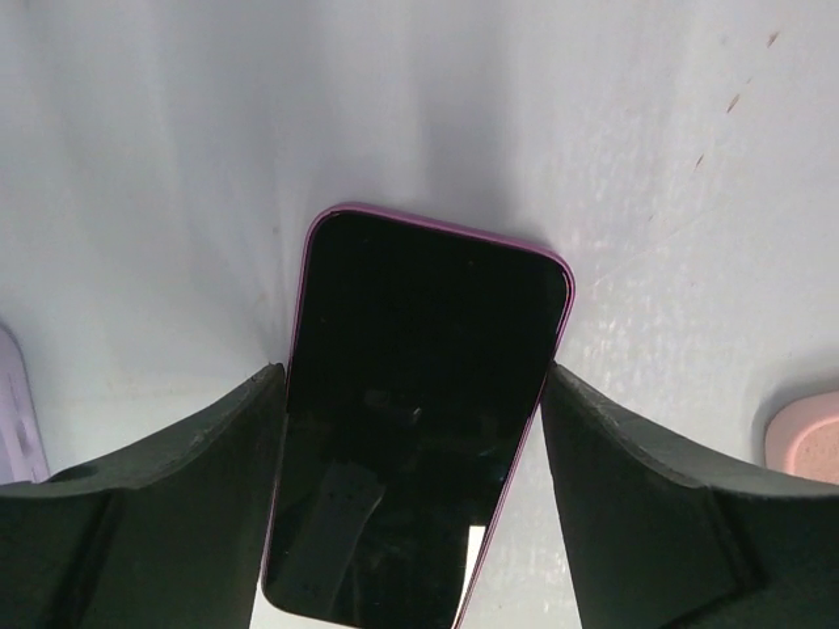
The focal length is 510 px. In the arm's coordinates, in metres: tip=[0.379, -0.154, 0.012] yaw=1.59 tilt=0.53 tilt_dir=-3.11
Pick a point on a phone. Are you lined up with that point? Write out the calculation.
Phone: pixel (417, 393)
Spot straight below the gripper: (416, 376)
Offset right in the image ≈ 0.001 m
Offset up in the image ≈ -0.002 m
Image right, in the arm's axes = (cos(yaw), sin(yaw)) = (cos(1.59), sin(1.59)) = (-0.019, 1.000)
Image up, in the arm's axes = (-sin(yaw), cos(yaw)) = (-1.000, -0.019)
Move = offset right × image right + offset up × image up = 0.001 × (-0.019, 1.000) + (-0.002) × (-1.000, -0.019) = (0.002, 0.001) m
Goal = tip + move = (0.379, -0.154) + (0.002, 0.001) = (0.381, -0.153) m
Distance to move = √(0.002² + 0.001²) = 0.002 m
Lined up (within 0.02 m)? 0.002 < 0.02, so yes
